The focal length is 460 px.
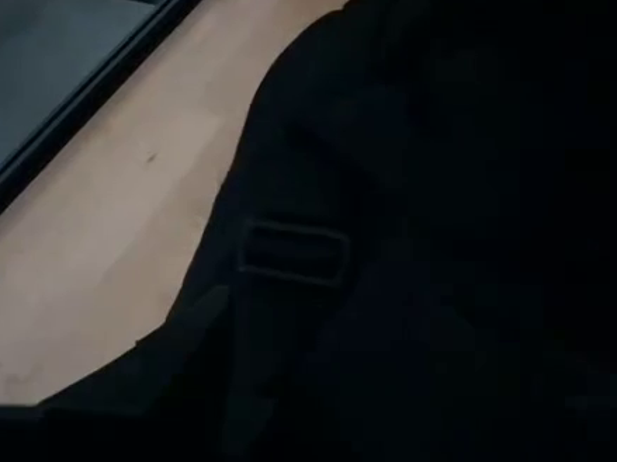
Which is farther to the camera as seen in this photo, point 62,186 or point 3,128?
point 3,128

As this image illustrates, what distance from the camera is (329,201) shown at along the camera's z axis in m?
0.22

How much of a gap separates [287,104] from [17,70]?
232.0 centimetres

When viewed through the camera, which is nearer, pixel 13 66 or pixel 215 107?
pixel 215 107

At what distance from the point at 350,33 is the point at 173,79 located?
0.22 metres

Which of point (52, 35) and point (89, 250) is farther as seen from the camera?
point (52, 35)

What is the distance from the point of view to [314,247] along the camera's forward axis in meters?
0.22

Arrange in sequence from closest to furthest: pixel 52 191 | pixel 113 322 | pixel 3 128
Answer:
pixel 113 322 → pixel 52 191 → pixel 3 128

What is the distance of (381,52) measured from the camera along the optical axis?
24.4 cm

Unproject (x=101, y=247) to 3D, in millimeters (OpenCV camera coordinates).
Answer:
(-155, 13, 331)

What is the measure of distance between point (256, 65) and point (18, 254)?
25.7 centimetres

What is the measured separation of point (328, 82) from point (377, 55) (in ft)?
0.10

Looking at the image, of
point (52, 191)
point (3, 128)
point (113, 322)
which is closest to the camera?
point (113, 322)

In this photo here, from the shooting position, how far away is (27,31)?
2.19m

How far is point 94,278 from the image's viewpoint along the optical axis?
1.043ft

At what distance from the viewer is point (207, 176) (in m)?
0.35

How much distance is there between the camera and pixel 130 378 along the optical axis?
6.1 centimetres

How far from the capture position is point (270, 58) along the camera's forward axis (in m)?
0.41

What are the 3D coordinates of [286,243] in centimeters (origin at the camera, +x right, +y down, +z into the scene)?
(-1.1, 0.6, 22.3)

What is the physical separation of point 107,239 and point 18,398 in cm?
12.1

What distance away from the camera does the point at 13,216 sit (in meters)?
0.36

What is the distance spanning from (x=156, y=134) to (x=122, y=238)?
0.10 meters

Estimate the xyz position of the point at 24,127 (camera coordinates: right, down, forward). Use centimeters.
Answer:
(-118.4, -43.4, 180.5)
